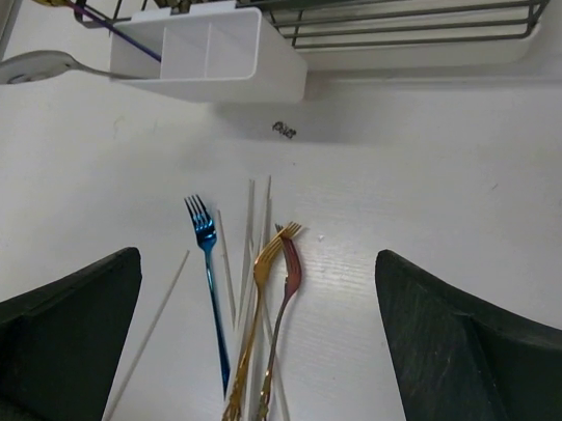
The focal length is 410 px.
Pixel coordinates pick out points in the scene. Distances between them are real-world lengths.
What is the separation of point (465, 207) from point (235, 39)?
9.08 inches

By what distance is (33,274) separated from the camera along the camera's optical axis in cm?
52.6

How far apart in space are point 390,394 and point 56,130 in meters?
0.543

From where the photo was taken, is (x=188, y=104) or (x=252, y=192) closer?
(x=252, y=192)

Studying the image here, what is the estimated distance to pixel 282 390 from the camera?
0.369m

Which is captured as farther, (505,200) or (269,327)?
(269,327)

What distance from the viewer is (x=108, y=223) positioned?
49.4cm

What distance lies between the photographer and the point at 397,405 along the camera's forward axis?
0.331 m

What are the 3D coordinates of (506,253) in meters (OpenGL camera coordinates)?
(0.178, -0.034, -0.325)

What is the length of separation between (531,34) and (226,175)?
29.7 cm

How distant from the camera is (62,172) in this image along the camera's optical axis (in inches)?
21.51

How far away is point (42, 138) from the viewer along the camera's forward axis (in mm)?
580

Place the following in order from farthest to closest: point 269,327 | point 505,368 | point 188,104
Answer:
point 188,104 > point 269,327 > point 505,368

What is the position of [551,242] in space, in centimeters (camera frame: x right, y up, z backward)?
(20.7, -2.4, -31.5)

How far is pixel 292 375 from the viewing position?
36.8 cm

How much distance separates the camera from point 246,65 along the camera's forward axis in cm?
29.7

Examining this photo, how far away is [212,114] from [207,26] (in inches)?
6.23

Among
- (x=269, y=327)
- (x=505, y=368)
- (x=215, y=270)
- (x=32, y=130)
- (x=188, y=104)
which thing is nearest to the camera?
(x=505, y=368)

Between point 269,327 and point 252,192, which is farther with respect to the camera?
point 252,192

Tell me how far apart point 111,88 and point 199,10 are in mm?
293

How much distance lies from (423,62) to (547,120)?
11.2 cm

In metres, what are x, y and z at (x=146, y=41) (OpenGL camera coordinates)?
(-0.119, 0.149, -0.355)

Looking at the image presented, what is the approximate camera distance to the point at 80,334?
0.102m
